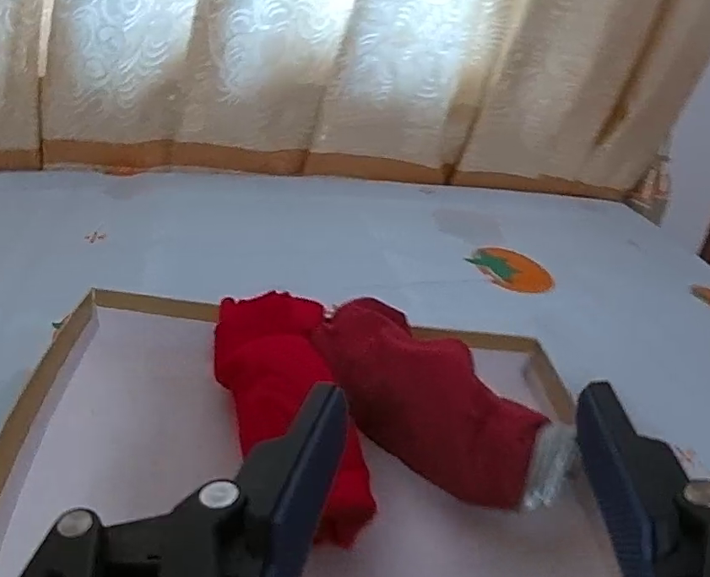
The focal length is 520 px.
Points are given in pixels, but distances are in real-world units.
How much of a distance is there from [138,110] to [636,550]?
56.2 cm

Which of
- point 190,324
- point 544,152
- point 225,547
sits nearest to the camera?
point 225,547

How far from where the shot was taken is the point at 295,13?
0.470 meters

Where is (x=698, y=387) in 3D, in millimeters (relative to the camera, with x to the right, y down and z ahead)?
(273, 85, 345)

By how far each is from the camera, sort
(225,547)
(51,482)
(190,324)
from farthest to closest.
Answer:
(190,324) > (51,482) > (225,547)

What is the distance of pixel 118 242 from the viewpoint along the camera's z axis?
413 millimetres

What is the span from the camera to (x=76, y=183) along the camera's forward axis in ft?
1.604

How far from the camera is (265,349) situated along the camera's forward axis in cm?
25.7

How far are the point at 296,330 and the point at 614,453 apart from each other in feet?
0.684

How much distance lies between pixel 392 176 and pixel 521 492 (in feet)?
1.504

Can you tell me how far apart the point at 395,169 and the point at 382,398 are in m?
0.408

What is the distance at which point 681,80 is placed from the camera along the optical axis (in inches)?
23.12

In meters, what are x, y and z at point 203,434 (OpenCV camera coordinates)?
(-0.083, 0.077, 0.262)

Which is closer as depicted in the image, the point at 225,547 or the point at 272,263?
the point at 225,547

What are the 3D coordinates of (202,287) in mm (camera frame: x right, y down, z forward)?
(-117, 0, 381)

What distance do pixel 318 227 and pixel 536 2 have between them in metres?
0.353

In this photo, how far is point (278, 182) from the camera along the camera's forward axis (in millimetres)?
567

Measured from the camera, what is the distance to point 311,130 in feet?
1.859

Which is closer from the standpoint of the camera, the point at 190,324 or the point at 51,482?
the point at 51,482

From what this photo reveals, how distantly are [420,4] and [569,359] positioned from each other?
0.385m

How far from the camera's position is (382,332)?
28.5cm

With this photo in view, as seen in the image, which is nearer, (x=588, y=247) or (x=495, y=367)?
(x=495, y=367)

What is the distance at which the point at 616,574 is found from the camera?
0.677ft
